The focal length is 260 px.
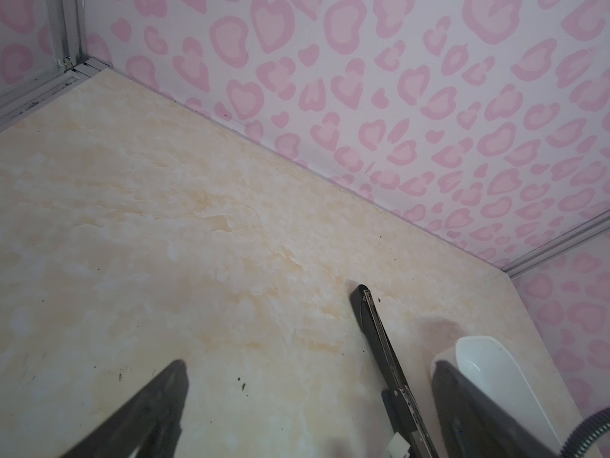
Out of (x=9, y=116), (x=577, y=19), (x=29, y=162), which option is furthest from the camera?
(x=577, y=19)

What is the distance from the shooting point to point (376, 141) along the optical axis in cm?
55.6

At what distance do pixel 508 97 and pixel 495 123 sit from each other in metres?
0.047

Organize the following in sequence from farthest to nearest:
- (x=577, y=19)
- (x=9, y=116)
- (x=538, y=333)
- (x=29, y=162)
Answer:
1. (x=538, y=333)
2. (x=577, y=19)
3. (x=9, y=116)
4. (x=29, y=162)

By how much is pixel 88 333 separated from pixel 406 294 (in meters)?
0.475

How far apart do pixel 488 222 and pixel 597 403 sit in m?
0.441

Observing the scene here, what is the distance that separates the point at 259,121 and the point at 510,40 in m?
0.462

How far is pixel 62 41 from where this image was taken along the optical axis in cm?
43.2

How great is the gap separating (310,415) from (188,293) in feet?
0.635

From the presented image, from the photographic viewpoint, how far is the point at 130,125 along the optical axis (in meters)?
0.406

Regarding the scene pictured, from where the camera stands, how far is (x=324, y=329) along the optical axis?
36.7 cm

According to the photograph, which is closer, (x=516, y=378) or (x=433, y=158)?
(x=516, y=378)

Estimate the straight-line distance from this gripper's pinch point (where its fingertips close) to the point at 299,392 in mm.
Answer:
246

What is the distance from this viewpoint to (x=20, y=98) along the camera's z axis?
37.0 cm

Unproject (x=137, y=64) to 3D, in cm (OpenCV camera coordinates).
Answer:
(-31.1, -28.5, 47.8)

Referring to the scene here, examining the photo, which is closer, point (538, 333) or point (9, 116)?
point (9, 116)

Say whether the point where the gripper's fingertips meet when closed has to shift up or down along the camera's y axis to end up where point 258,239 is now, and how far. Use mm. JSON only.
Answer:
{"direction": "up", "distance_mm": 35}

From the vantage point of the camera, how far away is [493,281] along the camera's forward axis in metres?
0.709

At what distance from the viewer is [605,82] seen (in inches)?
17.99

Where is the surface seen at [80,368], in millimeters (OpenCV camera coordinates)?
(-198, 115, 227)

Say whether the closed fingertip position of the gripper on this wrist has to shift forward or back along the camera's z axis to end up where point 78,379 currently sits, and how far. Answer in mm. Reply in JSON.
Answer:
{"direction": "forward", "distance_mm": 129}

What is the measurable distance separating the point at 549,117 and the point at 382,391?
583 millimetres

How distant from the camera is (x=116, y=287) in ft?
0.898

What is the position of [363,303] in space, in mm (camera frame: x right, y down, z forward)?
(91, 108, 396)

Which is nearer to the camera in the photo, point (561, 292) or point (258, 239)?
point (258, 239)

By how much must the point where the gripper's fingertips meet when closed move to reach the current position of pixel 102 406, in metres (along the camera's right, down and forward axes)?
(-0.173, 0.091, 0.126)

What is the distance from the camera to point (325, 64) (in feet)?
1.514
